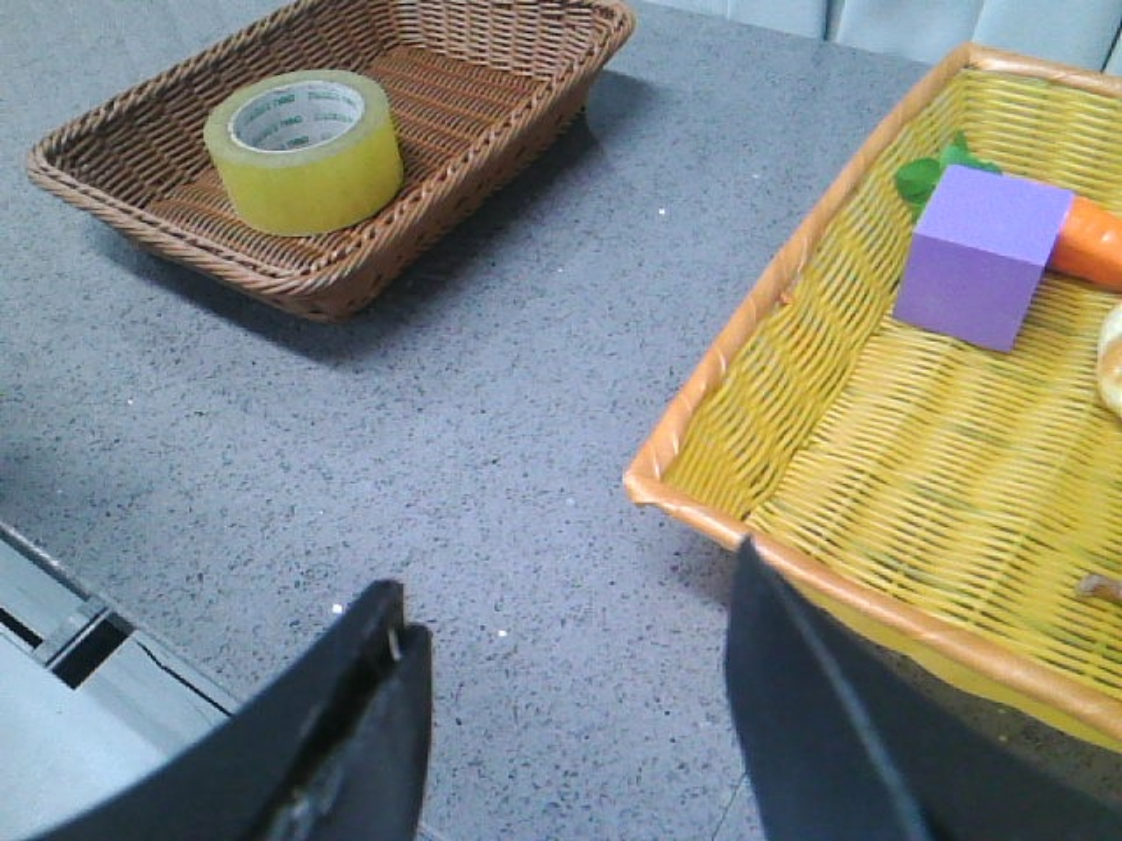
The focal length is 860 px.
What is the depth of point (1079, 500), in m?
0.378
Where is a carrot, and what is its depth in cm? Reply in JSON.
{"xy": [1089, 244], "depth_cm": 44.4}
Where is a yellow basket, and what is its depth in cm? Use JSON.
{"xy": [924, 480], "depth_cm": 38.6}
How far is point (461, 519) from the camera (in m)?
0.399
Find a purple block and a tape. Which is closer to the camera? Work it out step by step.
Purple block: pixel (987, 228), depth ≈ 40.9 cm
Tape: pixel (286, 176), depth ≈ 49.3 cm
Compare the depths: 40.9 < 49.3
Answer: purple block
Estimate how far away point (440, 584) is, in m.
0.377
